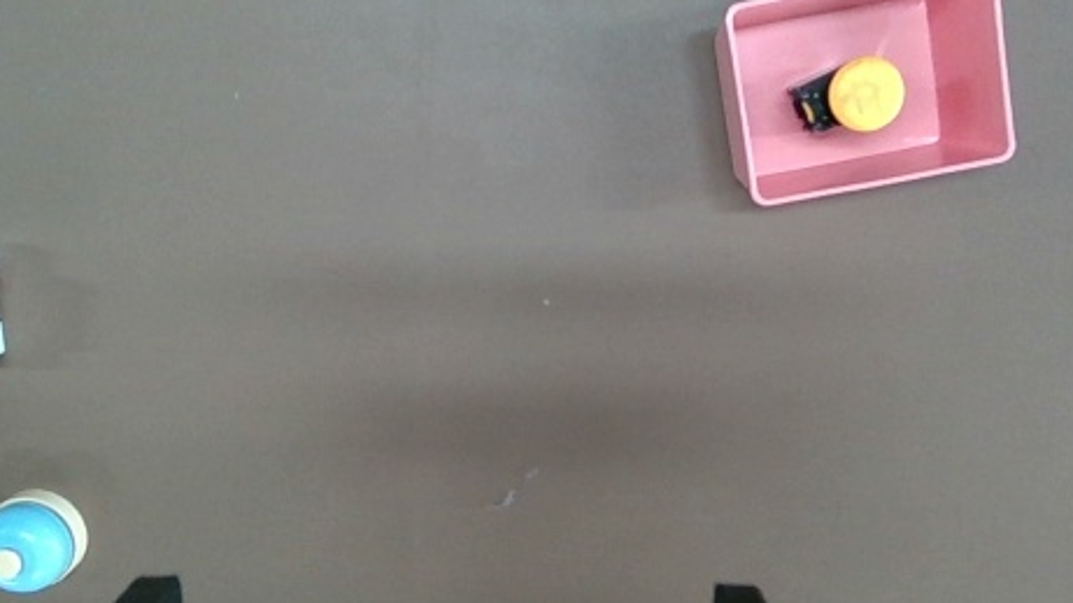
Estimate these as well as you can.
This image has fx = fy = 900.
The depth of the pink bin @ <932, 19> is 53cm.
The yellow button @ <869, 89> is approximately 4cm in width.
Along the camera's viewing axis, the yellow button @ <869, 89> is 47cm out.
